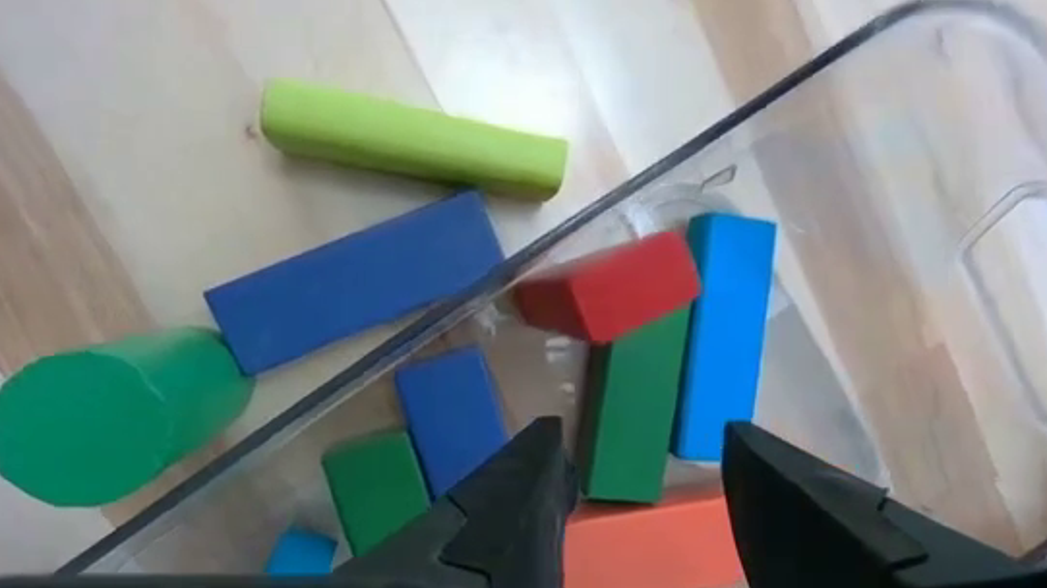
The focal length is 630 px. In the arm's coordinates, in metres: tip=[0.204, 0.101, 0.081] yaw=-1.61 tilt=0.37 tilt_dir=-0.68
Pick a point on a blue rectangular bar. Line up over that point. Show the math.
Blue rectangular bar: pixel (728, 238)
Spot straight below the gripper: (560, 376)
Offset right in the picture ≈ 0.048 m
Offset up in the picture ≈ 0.042 m
Picture right, in the arm's axes = (cos(yaw), sin(yaw)) = (cos(-1.61), sin(-1.61)) = (-0.039, -0.999)
Picture up, in the arm's axes = (-sin(yaw), cos(yaw)) = (0.999, -0.039)
Move = offset right × picture right + offset up × picture up = 0.048 × (-0.039, -0.999) + 0.042 × (0.999, -0.039) = (0.040, -0.050) m
Target = tip + move = (0.204, 0.101) + (0.040, -0.050) = (0.244, 0.051) m
Distance to move = √(0.040² + (-0.050)²) = 0.064 m
Lined up before the move (within 0.02 m)? 0.064 ≥ 0.02, so no
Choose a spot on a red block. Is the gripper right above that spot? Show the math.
Red block: pixel (600, 294)
Spot straight below the gripper: (560, 376)
Offset right in the picture ≈ -0.005 m (as if seen from straight overhead; perspective puts the point's pixel right of the landing spot)
Offset up in the picture ≈ 0.025 m
Picture right, in the arm's axes = (cos(yaw), sin(yaw)) = (cos(-1.61), sin(-1.61)) = (-0.039, -0.999)
Picture up, in the arm's axes = (-sin(yaw), cos(yaw)) = (0.999, -0.039)
Move = offset right × picture right + offset up × picture up = -0.005 × (-0.039, -0.999) + 0.025 × (0.999, -0.039) = (0.025, 0.004) m
Target = tip + move = (0.204, 0.101) + (0.025, 0.004) = (0.229, 0.105) m
Distance to move = √(0.025² + 0.004²) = 0.025 m
Lined up (within 0.02 m)? 0.025 ≥ 0.02, so no
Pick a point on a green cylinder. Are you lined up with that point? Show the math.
Green cylinder: pixel (113, 407)
Spot straight below the gripper: (560, 376)
Offset right in the picture ≈ -0.095 m
Offset up in the picture ≈ 0.004 m
Picture right, in the arm's axes = (cos(yaw), sin(yaw)) = (cos(-1.61), sin(-1.61)) = (-0.039, -0.999)
Picture up, in the arm's axes = (-sin(yaw), cos(yaw)) = (0.999, -0.039)
Move = offset right × picture right + offset up × picture up = -0.095 × (-0.039, -0.999) + 0.004 × (0.999, -0.039) = (0.008, 0.095) m
Target = tip + move = (0.204, 0.101) + (0.008, 0.095) = (0.212, 0.196) m
Distance to move = √(0.008² + 0.095²) = 0.095 m
Lined up (within 0.02 m)? 0.095 ≥ 0.02, so no
